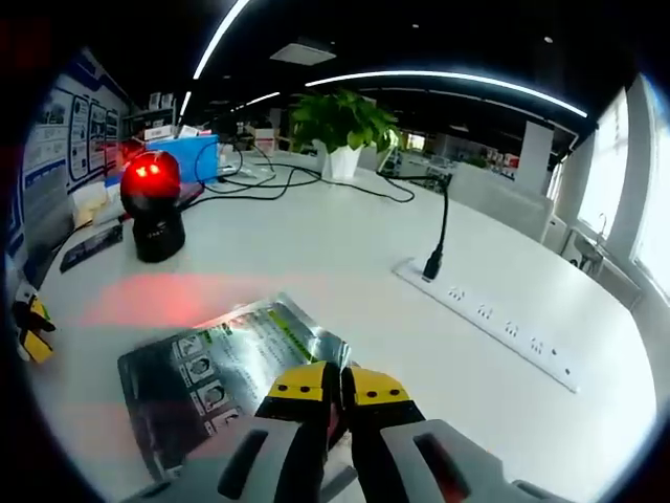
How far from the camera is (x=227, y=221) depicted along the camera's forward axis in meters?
0.33

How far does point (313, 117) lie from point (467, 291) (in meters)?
0.60

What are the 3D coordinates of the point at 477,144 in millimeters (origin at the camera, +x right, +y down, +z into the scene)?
(2883, -2532, 3801)

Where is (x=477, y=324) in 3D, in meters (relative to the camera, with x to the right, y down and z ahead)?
(0.139, 0.070, 0.200)

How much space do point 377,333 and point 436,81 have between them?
490.6 cm

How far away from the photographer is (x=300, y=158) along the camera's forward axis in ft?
3.42

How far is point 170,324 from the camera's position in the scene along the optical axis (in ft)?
0.47

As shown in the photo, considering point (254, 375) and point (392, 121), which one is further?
point (392, 121)

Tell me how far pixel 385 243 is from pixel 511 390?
26.1 cm

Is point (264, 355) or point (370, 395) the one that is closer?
point (370, 395)

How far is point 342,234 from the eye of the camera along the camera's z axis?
0.34m

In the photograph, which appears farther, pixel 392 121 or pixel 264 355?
pixel 392 121

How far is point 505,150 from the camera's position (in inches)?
138.03

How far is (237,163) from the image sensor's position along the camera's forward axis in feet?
2.67

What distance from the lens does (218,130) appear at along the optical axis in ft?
14.65

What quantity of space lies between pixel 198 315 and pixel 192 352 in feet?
0.19

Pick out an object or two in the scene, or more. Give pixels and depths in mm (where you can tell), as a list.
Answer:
- silver printed packet (215, 369): 109 mm
- white table (313, 246): 294 mm
- black scanner (152, 204)
- phone (89, 243)
- potted plant (340, 121): 553 mm
- blue box (194, 158): 453 mm

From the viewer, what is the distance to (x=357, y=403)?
70mm
